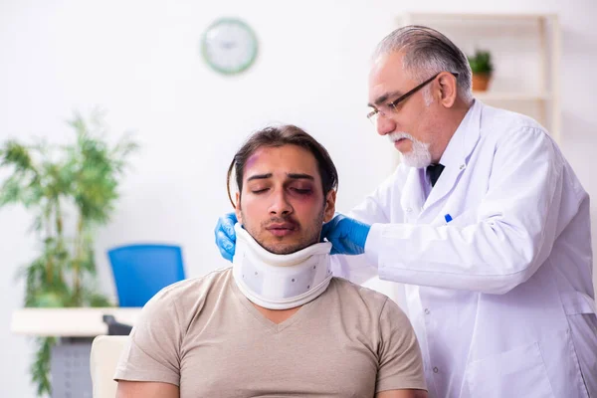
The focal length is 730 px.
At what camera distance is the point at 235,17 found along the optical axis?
443cm

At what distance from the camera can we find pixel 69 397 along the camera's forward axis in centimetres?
281

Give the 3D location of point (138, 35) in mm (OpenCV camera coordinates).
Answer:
(-962, -986, 4391)

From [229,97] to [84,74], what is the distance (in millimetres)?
875

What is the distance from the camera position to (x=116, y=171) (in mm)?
3994

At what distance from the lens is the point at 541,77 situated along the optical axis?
14.8 feet

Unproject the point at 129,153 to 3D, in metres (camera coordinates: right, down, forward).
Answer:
(-1.01, -0.27, 4.35)

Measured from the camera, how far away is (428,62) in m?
1.79

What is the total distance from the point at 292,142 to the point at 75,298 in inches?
108

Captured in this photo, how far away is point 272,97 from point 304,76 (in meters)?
0.24

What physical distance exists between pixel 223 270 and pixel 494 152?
0.69m

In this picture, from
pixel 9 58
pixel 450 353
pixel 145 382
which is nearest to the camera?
pixel 145 382

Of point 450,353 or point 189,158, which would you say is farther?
point 189,158

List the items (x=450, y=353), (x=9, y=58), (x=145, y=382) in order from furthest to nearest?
(x=9, y=58)
(x=450, y=353)
(x=145, y=382)

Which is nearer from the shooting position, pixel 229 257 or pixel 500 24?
pixel 229 257

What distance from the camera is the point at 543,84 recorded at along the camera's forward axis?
4.52m

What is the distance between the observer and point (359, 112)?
176 inches

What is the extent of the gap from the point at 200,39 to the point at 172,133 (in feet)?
1.96

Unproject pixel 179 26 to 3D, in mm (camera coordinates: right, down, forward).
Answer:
(-718, -1043, 4402)

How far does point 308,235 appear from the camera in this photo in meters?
1.55

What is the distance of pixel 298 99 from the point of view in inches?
176

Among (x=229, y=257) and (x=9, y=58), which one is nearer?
(x=229, y=257)

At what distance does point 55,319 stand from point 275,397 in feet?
6.37
